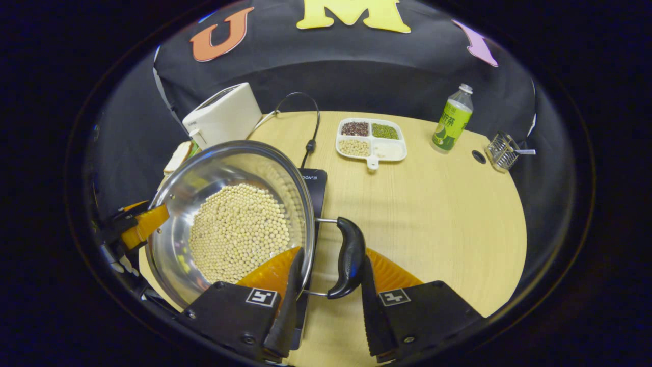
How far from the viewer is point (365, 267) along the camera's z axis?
0.11 metres

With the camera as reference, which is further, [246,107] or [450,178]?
[246,107]

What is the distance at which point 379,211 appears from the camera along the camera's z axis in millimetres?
266

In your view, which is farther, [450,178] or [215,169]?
[450,178]

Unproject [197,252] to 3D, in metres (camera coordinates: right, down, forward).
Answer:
(-0.204, 0.115, 0.174)

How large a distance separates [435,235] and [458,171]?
0.20m

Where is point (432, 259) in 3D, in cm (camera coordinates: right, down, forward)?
(17.3, 13.3, 20.3)

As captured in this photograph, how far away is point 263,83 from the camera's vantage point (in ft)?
1.43

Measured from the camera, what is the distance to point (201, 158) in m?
0.19

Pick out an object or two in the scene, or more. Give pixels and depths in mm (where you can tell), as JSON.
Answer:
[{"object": "cooktop", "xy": [316, 181], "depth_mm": 238}, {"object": "pot", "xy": [224, 163], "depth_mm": 211}, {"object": "green bottle", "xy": [452, 120], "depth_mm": 245}, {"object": "beans", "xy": [237, 232], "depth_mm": 193}, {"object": "small wire basket", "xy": [501, 150]}, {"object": "black cable", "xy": [310, 146]}]

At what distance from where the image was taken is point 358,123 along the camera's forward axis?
38.5 centimetres

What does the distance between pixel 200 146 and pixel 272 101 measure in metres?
0.34

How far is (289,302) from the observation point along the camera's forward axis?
0.07m

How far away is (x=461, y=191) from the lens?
26.6 cm

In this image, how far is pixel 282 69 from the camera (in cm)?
39.1

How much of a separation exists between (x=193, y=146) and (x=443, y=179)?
2.271 feet

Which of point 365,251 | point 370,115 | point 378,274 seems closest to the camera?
point 378,274

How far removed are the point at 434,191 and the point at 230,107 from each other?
0.50 m
